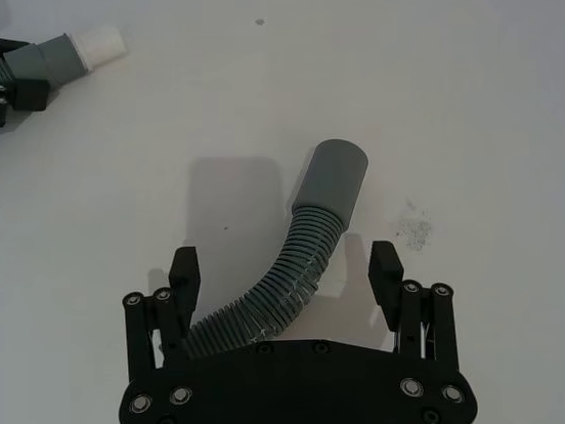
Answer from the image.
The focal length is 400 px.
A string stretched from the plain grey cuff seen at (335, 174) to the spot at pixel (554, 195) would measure 10.8 cm.
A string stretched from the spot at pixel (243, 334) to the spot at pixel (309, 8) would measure 19.7 cm.
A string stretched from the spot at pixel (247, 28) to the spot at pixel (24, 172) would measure 15.0 cm.
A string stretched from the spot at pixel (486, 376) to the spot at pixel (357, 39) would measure 18.7 cm.
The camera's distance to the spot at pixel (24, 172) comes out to 20.4 cm.
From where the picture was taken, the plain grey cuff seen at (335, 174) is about 17.8 cm away.
